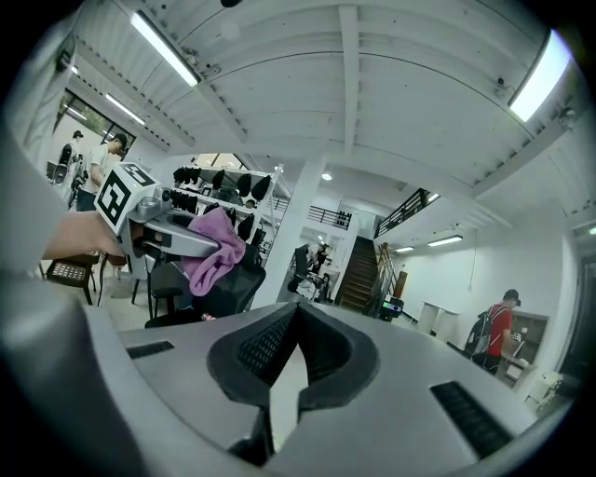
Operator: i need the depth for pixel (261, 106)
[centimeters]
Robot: 158 centimeters
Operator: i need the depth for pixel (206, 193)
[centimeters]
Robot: 181 centimeters
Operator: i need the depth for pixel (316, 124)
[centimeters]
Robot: 167 centimeters
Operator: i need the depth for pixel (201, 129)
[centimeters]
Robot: 244 centimeters
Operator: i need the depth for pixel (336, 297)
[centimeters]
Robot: 330 centimeters
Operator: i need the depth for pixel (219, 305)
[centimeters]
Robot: 97 centimeters
